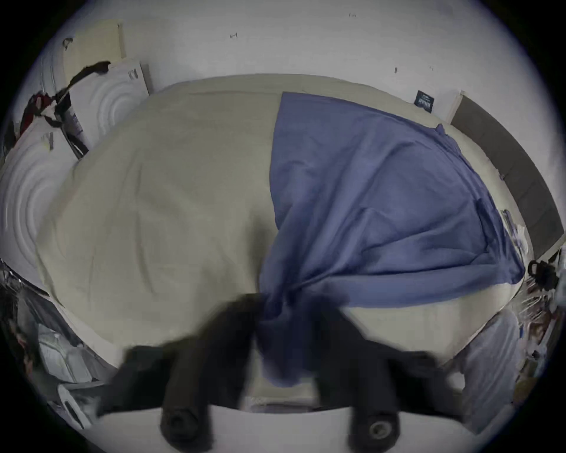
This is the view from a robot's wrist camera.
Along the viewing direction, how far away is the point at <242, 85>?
41.1 cm.
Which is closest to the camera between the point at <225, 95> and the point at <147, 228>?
That would be the point at <147, 228>.
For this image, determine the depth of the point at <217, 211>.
About 15.5 cm.
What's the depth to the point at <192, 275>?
Depth: 12.7 cm.
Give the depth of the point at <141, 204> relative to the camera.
The camera is 15.8 cm from the point at <141, 204>.
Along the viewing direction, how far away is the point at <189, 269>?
Maybe 12.8 cm.
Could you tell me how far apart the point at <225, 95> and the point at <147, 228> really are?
Around 41.8 cm.
